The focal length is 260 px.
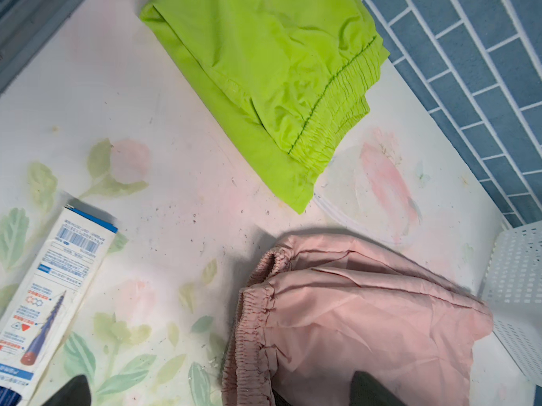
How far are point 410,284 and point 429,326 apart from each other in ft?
0.307

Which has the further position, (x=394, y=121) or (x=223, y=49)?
(x=394, y=121)

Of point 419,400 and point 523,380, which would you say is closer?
point 419,400

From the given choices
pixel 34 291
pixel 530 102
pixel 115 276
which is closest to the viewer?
pixel 34 291

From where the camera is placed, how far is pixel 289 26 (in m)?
0.338

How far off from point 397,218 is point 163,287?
0.416 m

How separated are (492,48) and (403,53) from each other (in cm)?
11.3

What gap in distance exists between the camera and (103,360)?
21.1 centimetres

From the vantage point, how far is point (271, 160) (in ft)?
1.126

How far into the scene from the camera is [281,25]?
1.062 feet

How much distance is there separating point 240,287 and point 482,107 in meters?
0.544

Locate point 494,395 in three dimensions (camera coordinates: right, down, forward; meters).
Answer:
(0.476, 0.396, 0.648)

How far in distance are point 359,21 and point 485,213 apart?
0.540 m

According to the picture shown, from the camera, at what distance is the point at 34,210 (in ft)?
0.650

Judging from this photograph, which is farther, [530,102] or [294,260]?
[530,102]

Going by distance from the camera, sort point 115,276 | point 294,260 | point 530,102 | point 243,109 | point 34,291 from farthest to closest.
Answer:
point 530,102
point 294,260
point 243,109
point 115,276
point 34,291

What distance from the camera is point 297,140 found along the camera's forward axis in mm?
347

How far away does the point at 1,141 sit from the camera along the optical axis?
192 millimetres

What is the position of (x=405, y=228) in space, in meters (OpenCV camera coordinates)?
(0.228, 0.047, 0.521)

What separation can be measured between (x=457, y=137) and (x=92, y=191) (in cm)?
68.8

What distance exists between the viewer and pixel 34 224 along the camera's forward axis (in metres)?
0.197

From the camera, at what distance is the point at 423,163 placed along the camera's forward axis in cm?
58.4

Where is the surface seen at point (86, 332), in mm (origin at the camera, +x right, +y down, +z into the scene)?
(-168, 111, 207)
